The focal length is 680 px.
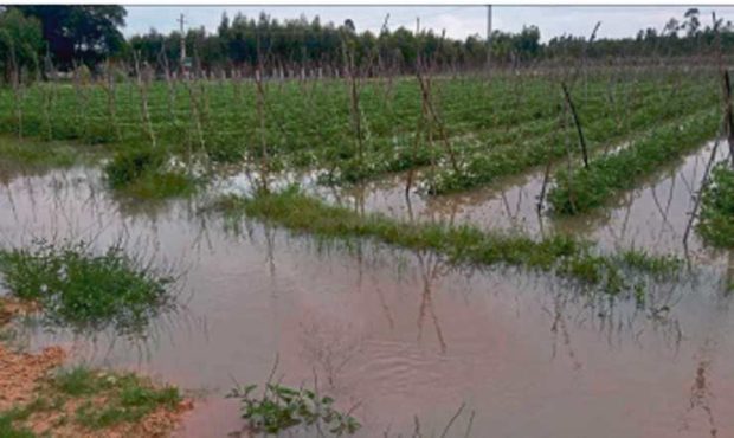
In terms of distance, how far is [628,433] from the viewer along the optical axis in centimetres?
422

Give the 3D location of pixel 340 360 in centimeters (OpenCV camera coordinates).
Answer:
(-20, 108, 521)

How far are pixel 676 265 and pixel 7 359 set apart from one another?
6108mm

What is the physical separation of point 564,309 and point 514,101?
60.3ft

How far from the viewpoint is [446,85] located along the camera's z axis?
31.2m

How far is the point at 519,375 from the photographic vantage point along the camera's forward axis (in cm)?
496

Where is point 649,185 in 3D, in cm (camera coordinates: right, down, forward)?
(463, -55, 1117)

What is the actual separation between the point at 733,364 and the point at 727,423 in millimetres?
921

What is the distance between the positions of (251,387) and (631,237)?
18.8 feet

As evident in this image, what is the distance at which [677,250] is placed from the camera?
7.79 meters

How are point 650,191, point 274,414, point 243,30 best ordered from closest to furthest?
point 274,414, point 650,191, point 243,30

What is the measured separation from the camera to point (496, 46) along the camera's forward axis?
45.1 meters

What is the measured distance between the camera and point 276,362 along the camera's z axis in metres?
5.18

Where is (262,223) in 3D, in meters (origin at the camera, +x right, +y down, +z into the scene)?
(-1.42, 0.06, 9.23)

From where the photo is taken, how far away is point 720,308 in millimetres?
6109

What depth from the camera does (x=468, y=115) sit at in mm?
20031

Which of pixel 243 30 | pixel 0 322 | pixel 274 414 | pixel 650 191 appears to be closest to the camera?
pixel 274 414

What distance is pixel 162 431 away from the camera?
4.22 m

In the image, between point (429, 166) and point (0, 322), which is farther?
point (429, 166)

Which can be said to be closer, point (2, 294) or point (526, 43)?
point (2, 294)

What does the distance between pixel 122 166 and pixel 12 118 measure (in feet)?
30.9

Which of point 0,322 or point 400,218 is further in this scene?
point 400,218

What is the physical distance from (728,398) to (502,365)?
152 cm
